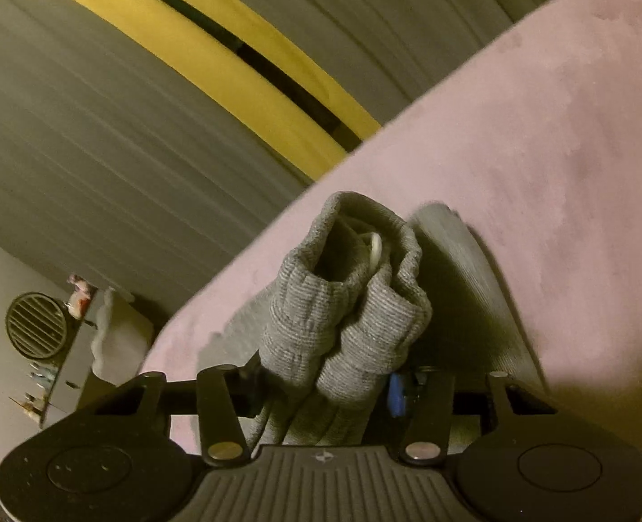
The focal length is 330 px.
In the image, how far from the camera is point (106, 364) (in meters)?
1.381

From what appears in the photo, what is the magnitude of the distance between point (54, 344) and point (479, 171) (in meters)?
2.492

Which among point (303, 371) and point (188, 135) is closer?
point (303, 371)

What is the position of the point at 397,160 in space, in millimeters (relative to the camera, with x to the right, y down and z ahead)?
(105, -138, 438)

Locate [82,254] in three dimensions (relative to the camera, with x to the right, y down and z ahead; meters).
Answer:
(-1.383, -0.049, 1.587)

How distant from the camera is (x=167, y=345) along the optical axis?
2.498 ft

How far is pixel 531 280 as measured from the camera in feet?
0.707

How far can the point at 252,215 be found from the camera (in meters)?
1.423

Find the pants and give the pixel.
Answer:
(346, 330)

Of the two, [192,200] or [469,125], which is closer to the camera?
[469,125]

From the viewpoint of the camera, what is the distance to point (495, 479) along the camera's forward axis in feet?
0.143

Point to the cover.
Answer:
[544, 150]

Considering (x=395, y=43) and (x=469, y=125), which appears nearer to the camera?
(x=469, y=125)

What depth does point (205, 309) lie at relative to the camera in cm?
68.1

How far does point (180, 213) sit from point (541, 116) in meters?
1.434

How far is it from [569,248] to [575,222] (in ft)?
0.081

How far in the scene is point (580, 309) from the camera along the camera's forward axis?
6.82 inches

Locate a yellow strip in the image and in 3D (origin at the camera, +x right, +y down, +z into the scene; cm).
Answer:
(229, 69), at (-31.3, -65.9, 98.4)

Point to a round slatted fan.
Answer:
(36, 325)

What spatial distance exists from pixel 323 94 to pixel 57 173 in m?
1.296

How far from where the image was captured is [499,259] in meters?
0.245
